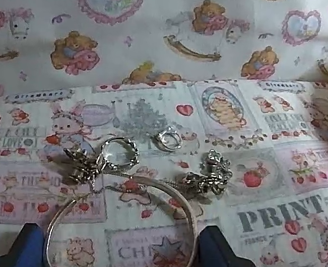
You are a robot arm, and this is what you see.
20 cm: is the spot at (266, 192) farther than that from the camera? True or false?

False

